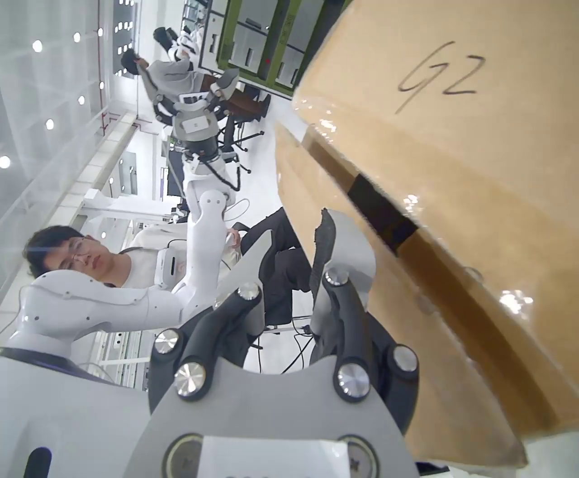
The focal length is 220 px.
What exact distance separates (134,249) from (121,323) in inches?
22.04

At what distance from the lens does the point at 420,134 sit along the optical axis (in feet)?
0.368

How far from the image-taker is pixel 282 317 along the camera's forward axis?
92.9cm

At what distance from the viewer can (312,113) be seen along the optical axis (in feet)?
0.663

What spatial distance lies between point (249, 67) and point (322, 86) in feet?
5.862

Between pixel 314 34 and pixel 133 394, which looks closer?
pixel 133 394

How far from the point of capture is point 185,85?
7.495ft

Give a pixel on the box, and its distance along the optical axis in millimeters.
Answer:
[429,149], 107 millimeters

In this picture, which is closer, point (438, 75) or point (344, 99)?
point (438, 75)

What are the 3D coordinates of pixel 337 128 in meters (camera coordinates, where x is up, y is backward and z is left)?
(0.081, -0.169, -0.047)

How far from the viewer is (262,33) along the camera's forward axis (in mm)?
1442

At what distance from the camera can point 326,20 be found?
1252 mm

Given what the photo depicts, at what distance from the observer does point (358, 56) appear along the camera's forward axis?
0.163 metres

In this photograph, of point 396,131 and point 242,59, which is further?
point 242,59

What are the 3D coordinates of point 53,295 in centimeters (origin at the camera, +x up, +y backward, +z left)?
(-10.5, -33.5, 36.5)

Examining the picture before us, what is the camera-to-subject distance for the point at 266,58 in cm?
144.5

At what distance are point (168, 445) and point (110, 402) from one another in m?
0.360

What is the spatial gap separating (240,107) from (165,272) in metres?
2.411
